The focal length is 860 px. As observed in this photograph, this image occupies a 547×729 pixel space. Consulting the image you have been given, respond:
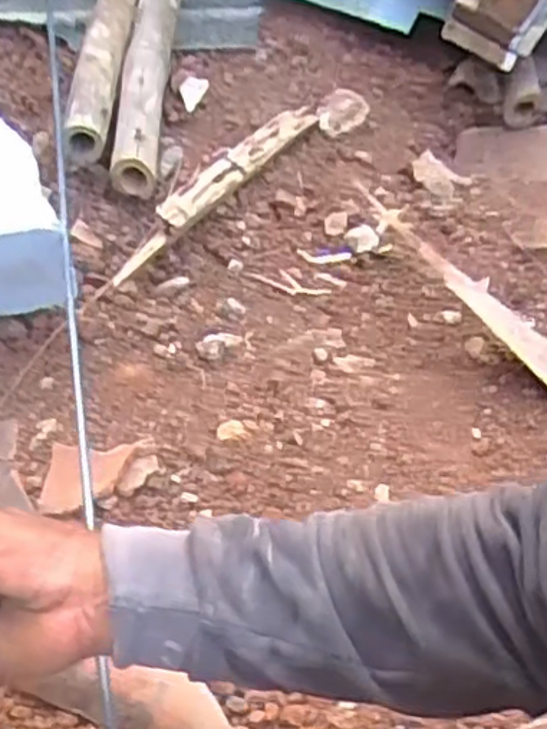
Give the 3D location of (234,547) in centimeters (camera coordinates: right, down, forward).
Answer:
(-2.0, 9.7, 44.3)

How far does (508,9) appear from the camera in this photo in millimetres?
1146

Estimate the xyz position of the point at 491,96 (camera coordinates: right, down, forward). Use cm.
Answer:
(32.8, -39.3, 140.5)

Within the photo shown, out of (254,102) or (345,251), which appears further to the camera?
(254,102)

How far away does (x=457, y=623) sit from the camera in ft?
1.326

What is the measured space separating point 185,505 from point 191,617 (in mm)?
356

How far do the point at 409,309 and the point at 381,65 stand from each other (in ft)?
1.611

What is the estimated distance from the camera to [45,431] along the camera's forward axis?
0.833 meters

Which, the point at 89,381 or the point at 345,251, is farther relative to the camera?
the point at 345,251

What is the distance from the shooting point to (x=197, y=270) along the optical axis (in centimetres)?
99.8

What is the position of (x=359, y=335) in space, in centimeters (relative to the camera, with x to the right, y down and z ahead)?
(9.4, -2.8, 96.7)

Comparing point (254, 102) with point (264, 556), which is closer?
point (264, 556)

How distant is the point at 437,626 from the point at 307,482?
41.6 cm

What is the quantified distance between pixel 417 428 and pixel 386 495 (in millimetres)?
92

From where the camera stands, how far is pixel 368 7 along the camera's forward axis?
134.3cm

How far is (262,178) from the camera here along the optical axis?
1098 mm

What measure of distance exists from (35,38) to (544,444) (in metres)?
0.853

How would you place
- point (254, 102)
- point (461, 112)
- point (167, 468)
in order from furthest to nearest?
point (461, 112) > point (254, 102) > point (167, 468)

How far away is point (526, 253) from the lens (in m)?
1.065

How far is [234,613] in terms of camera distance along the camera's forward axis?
427mm

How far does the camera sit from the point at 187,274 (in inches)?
38.94

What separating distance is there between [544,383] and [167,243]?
43.1 cm

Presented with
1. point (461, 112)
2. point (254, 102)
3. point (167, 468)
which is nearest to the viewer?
point (167, 468)
